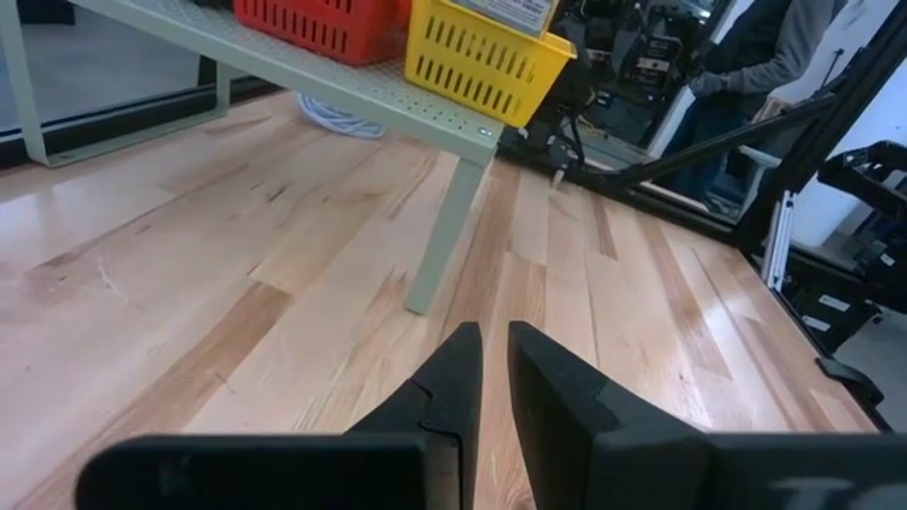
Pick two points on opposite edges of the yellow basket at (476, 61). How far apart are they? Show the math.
Physical size ≈ 9.8 cm
Opposite edges: (409, 40), (552, 86)
Apparent size = √((552 − 409)² + (86 − 40)²) = 150 px
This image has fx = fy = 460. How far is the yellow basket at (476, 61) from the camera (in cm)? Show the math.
Distance from the camera = focal length × physical size ÷ apparent size = 460 × 9.8 ÷ 150 = 30.1 cm
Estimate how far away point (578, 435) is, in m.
0.06
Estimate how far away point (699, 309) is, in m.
0.49
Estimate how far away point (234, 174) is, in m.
0.41
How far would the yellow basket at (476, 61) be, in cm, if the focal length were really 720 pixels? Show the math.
Distance from the camera = focal length × physical size ÷ apparent size = 720 × 9.8 ÷ 150 = 47.0 cm
